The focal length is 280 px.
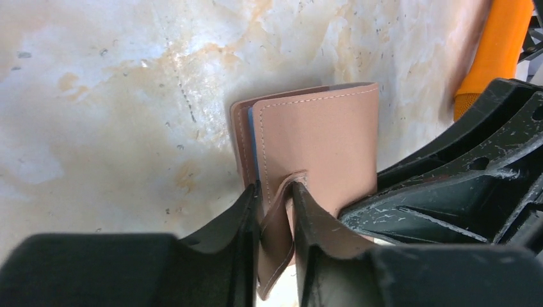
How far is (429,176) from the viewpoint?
6.00 inches

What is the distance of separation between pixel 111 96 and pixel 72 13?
0.029 meters

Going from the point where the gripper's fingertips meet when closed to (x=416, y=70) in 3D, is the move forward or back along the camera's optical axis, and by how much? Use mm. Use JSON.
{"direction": "forward", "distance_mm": 84}

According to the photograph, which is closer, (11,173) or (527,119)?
(11,173)

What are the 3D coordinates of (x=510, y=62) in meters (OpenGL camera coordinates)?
(0.221, 0.086, -0.258)

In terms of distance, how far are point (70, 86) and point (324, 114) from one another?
105 mm

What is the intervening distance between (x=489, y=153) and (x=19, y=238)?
0.676 feet

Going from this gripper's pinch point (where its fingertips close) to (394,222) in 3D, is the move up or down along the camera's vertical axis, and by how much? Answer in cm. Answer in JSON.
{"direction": "down", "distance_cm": 2.2}

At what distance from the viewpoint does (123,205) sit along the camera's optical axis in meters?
0.118

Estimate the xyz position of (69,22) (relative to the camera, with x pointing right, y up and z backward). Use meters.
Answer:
(-0.070, 0.045, -0.093)

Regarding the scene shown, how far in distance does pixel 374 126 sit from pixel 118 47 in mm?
128

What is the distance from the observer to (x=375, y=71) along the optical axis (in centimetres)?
20.0

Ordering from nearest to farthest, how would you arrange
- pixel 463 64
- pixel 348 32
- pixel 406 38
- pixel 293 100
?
pixel 293 100, pixel 348 32, pixel 406 38, pixel 463 64

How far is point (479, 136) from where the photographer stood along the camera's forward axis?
0.155m

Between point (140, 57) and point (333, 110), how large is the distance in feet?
0.290

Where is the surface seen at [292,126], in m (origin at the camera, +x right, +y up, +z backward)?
(0.008, 0.013, -0.134)

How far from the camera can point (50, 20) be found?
0.295 ft

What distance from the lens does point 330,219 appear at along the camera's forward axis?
0.310 ft

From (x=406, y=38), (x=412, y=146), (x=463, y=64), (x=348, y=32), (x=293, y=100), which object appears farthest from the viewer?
(x=463, y=64)

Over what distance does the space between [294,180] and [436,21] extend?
199 mm

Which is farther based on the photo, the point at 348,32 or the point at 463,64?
the point at 463,64

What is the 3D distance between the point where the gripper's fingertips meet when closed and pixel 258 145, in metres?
0.029

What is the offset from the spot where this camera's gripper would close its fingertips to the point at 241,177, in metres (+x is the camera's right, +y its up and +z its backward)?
(-0.019, 0.006, -0.002)

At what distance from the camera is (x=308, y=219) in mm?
95

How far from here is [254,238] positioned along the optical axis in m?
0.121

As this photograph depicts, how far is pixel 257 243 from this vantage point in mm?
128

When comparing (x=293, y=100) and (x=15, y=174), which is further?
(x=293, y=100)
